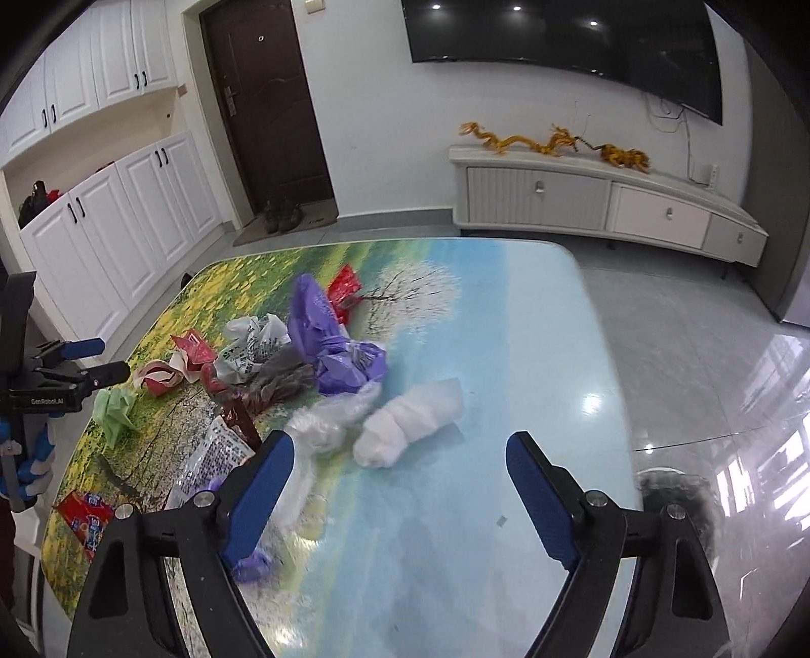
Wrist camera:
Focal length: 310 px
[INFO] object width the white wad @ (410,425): 3.0 cm.
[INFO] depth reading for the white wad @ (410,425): 18.4 cm.
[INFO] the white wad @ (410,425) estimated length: 8.5 cm.
